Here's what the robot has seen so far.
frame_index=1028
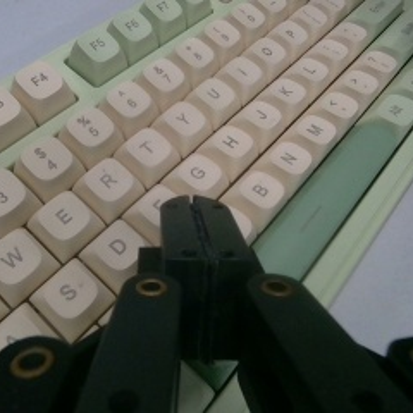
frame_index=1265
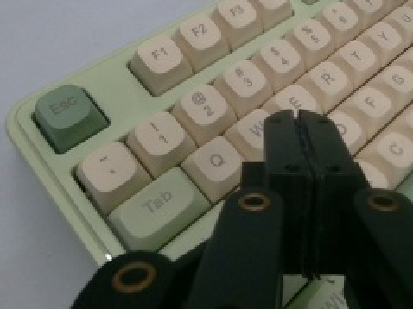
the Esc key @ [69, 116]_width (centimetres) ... 2.0
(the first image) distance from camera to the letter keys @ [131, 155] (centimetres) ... 12.7
